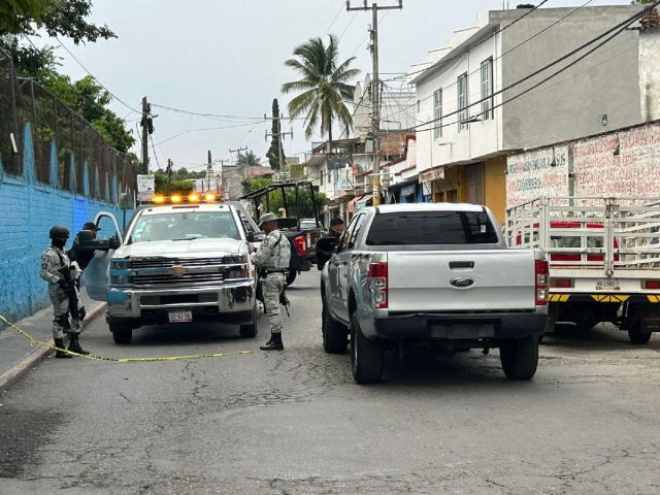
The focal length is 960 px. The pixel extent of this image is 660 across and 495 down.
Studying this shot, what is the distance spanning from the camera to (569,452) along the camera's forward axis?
6668mm

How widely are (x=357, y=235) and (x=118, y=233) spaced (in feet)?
17.8

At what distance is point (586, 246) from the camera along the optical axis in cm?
1241

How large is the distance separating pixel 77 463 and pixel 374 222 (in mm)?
4889

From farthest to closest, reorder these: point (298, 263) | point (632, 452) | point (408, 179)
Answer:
point (408, 179) → point (298, 263) → point (632, 452)

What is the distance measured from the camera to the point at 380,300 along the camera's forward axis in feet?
29.3

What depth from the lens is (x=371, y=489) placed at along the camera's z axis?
579 centimetres

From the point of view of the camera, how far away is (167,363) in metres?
11.4

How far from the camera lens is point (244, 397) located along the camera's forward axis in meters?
9.03

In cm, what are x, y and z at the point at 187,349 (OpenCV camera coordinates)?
(-190, 135, 1277)

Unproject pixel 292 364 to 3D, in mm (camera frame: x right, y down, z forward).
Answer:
(-437, 1359, 11141)

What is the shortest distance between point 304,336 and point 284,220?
197 cm

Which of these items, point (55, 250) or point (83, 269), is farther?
point (83, 269)

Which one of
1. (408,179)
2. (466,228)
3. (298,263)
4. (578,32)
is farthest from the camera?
(408,179)

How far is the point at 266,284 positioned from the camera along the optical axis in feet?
39.3

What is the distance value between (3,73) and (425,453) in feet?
37.9

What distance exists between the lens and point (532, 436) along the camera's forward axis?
718 cm

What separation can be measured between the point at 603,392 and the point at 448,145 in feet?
88.5

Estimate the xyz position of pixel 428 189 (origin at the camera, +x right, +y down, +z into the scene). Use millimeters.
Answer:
(4286, -2536, 41750)

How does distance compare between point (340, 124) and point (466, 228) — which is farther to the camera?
point (340, 124)

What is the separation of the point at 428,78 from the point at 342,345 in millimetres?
28654

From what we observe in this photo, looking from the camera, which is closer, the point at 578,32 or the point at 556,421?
the point at 556,421

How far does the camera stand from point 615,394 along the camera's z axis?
29.4 ft
